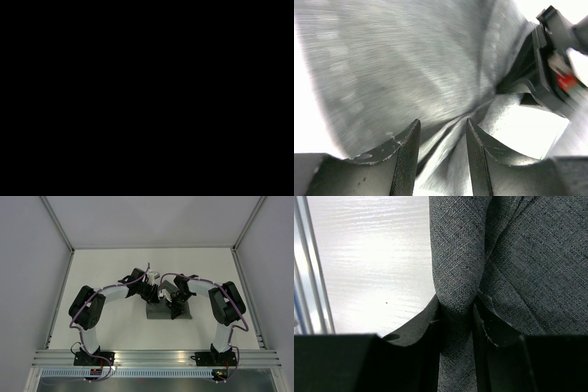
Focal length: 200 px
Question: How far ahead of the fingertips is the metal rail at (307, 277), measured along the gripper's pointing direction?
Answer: 2.9 inches.

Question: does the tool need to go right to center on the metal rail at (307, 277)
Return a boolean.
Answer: False

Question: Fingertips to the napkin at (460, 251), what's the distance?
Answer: 1.9 inches.

